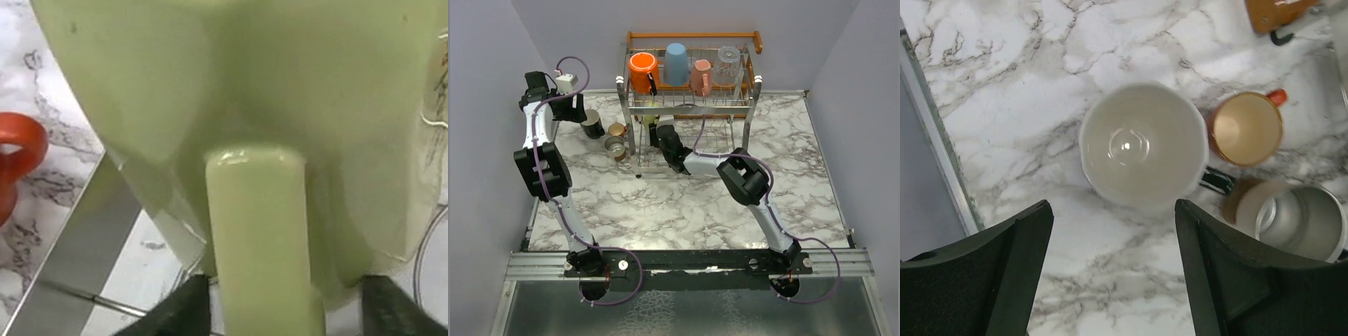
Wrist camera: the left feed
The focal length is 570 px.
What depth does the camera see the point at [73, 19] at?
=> 8.0 centimeters
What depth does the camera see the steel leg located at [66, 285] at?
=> 16.0 centimeters
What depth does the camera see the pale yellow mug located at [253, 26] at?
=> 7.1 centimeters
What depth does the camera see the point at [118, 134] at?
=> 9.3 centimeters
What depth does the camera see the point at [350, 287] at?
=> 12.7 centimeters
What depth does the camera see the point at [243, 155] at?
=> 8.6 centimeters
